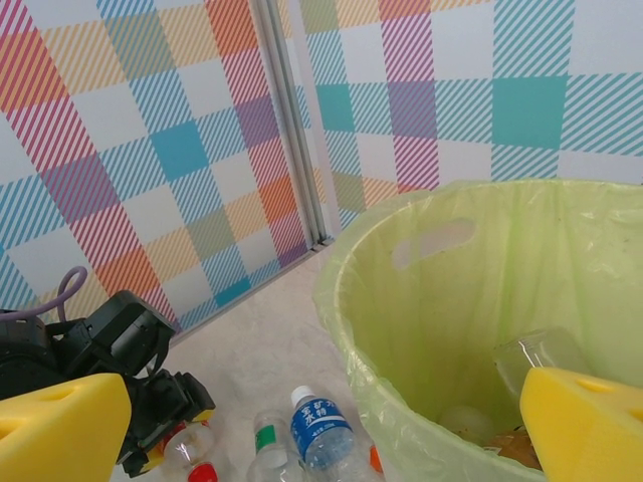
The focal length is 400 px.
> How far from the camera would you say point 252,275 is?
89.3 centimeters
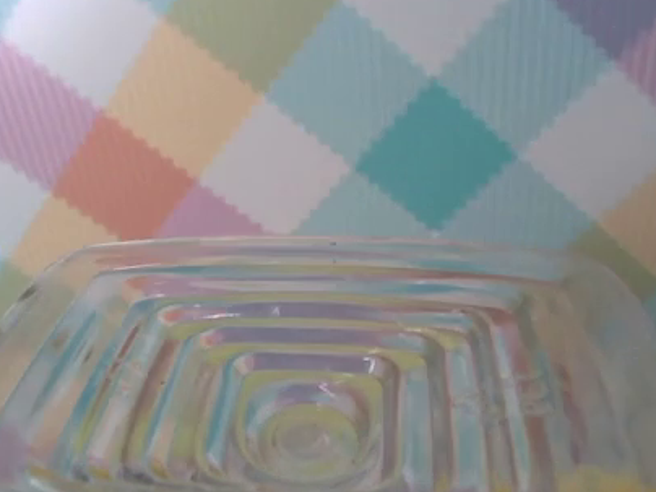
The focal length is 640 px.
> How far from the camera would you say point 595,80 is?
45.9 centimeters
